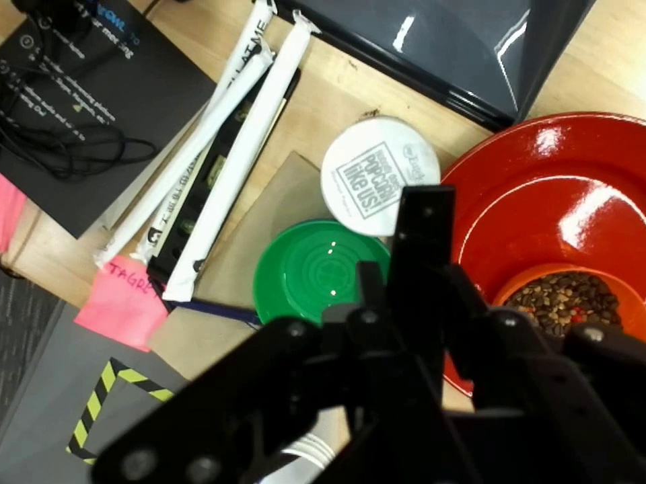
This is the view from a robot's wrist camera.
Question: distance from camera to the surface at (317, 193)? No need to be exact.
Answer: I'd estimate 17 in.

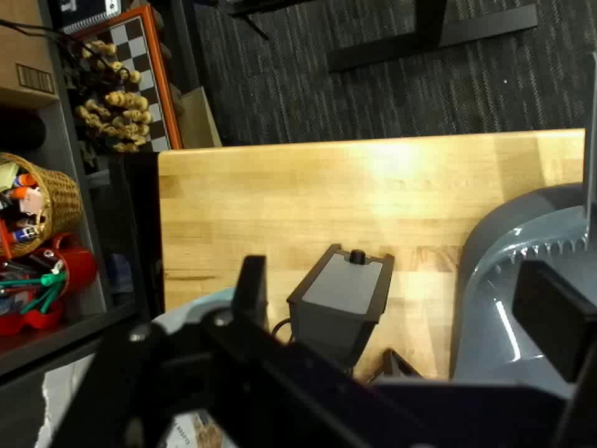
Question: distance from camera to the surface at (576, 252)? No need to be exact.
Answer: I'd estimate 16 in.

